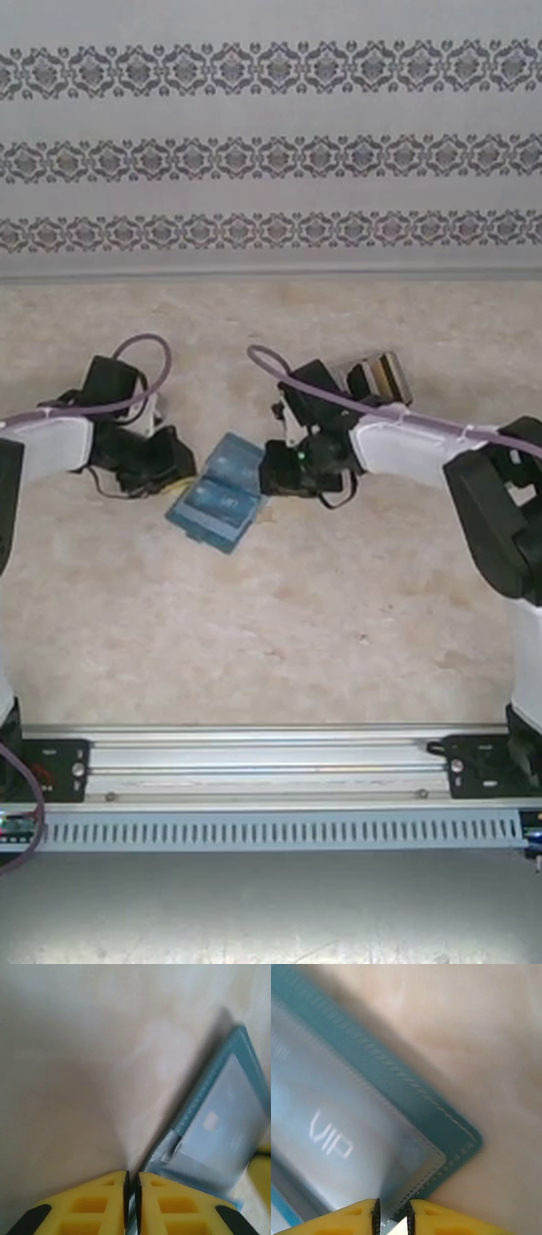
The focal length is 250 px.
Prompt: Gripper needs to face the credit card at pixel (317,1108). What's the shift across and up/down?
Response: 30 millimeters left, 33 millimeters up

Prompt: Along the direction of approach, how far does the credit card at pixel (317,1108) lie ahead of the tips?
Response: 21 millimeters

